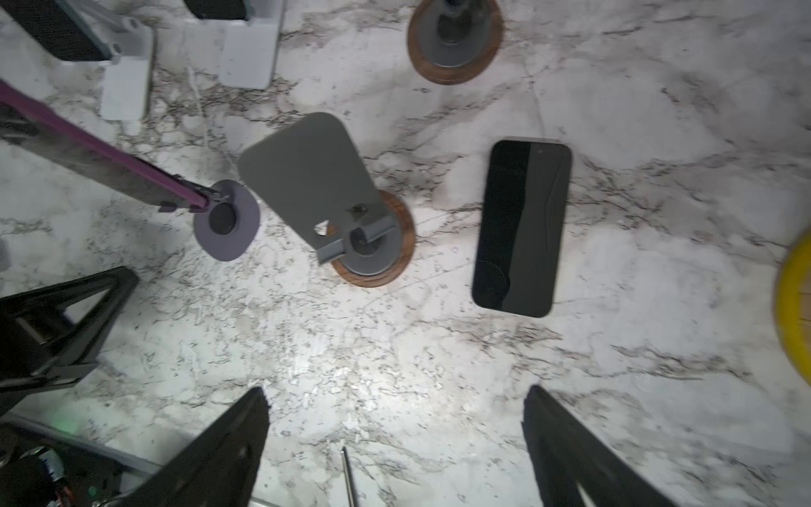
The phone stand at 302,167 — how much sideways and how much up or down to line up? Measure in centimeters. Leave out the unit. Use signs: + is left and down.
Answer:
[5.8, -5.0]
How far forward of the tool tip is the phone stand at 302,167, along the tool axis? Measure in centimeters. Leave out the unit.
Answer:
11.3
